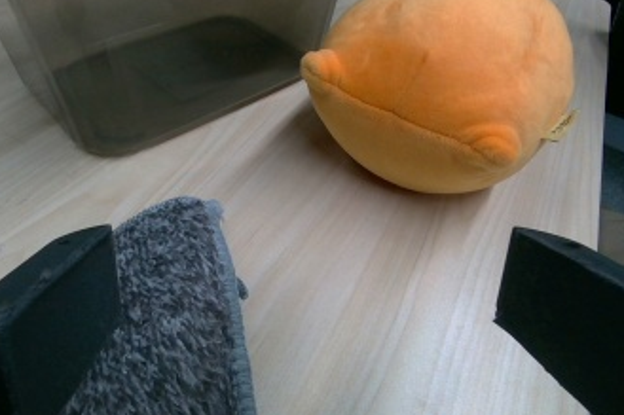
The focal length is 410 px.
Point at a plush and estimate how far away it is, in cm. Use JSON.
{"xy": [437, 74], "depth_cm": 17.9}
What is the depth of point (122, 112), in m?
0.23
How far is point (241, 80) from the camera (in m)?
0.27
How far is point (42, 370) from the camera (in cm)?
6.3
